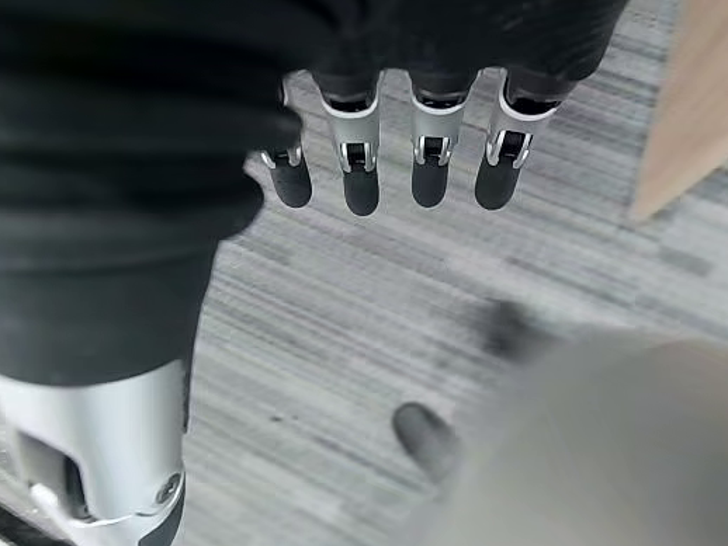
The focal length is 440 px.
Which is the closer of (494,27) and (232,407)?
(494,27)

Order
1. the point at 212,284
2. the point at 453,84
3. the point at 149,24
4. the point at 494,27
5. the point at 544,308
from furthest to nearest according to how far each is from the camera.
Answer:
the point at 212,284
the point at 544,308
the point at 453,84
the point at 494,27
the point at 149,24

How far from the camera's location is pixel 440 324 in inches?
25.21

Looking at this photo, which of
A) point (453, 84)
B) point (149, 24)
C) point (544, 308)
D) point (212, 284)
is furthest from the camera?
point (212, 284)

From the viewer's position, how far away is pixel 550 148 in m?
0.643

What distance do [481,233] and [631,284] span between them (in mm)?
203

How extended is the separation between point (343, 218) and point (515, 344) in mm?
310

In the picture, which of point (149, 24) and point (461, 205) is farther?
point (461, 205)

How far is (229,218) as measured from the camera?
0.207 ft

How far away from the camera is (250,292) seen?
2.288 feet

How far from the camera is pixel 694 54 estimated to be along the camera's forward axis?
531 mm

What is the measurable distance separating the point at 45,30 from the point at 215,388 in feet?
2.331

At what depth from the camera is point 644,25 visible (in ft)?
2.111

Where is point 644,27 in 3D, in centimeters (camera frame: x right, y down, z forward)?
(38.2, -33.4, 64.3)

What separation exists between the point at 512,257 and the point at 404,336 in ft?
0.617

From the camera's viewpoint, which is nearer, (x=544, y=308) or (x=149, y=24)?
(x=149, y=24)

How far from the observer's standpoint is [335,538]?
632 millimetres

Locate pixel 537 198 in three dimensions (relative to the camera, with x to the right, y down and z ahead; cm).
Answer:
(24.2, -10.3, 63.8)

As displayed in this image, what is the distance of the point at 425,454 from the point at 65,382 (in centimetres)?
62.9

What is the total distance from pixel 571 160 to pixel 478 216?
0.142 m

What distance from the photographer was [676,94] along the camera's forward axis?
0.557 meters

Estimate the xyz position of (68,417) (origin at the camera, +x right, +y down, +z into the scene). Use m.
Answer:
(-0.042, 0.021, 0.060)

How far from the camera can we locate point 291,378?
670mm
